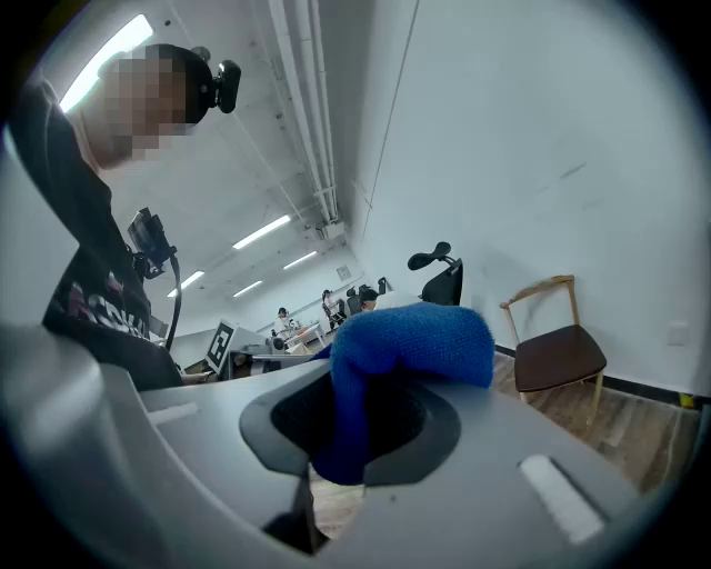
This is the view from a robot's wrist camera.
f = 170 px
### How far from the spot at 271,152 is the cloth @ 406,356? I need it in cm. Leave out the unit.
329

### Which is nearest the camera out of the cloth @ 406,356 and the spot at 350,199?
cloth @ 406,356

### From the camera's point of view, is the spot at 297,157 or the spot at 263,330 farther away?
spot at 263,330

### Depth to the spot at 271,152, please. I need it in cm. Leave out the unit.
218

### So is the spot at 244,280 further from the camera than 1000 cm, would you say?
no

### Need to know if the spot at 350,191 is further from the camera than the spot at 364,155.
yes

